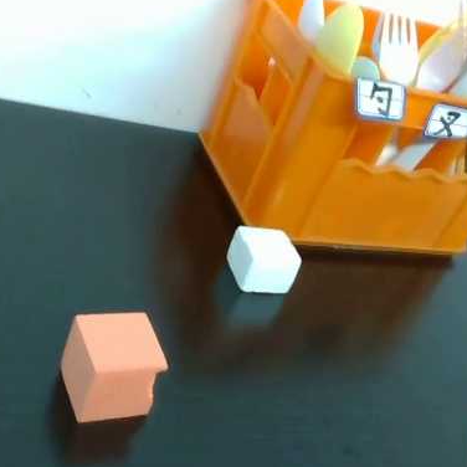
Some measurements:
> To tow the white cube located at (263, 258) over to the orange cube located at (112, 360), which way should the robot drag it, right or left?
Left.
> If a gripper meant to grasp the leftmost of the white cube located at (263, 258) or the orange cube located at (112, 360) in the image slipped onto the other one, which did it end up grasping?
The white cube.
